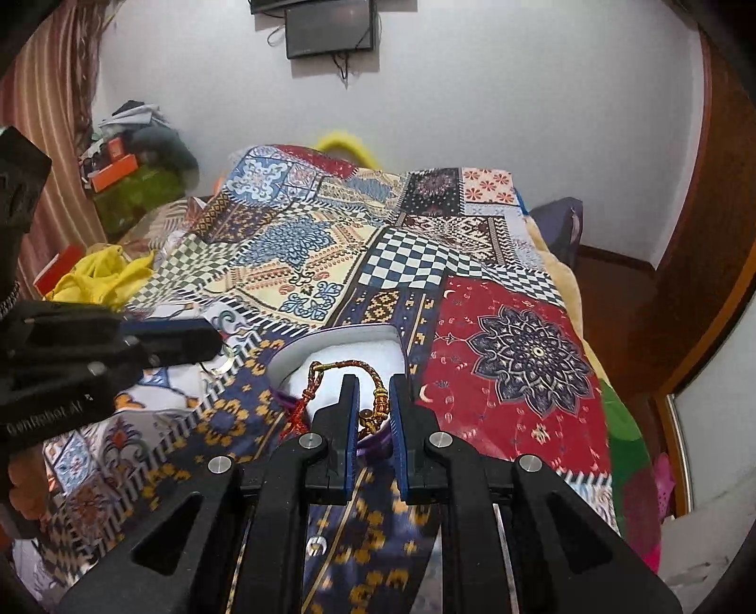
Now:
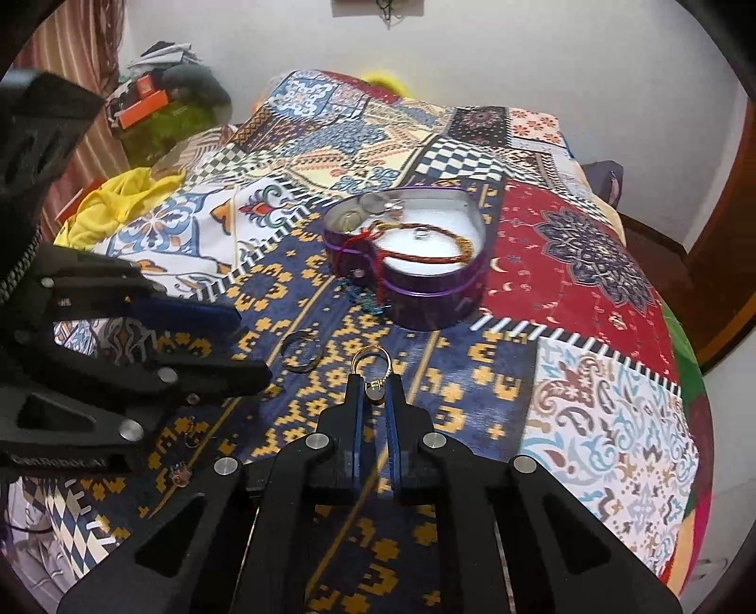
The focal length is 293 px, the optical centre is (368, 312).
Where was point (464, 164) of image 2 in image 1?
[407, 265]
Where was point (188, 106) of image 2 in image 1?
[157, 170]
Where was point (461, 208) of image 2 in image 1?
[392, 342]
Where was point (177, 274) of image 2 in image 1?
[154, 410]
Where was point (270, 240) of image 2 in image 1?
[229, 371]
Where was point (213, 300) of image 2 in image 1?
[187, 435]
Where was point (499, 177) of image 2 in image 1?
[439, 280]
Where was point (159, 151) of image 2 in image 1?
[130, 217]
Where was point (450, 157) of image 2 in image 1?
[392, 260]
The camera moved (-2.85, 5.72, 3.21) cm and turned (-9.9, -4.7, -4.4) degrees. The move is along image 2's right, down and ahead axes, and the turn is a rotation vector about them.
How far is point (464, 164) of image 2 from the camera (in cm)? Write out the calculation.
In image 1: (407, 265)
Lens distortion: too large to triangulate
Depth by eye ≈ 27.3 cm
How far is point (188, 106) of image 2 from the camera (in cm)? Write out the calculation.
In image 1: (157, 170)
Lens distortion: too large to triangulate
Depth by eye ≈ 108.0 cm
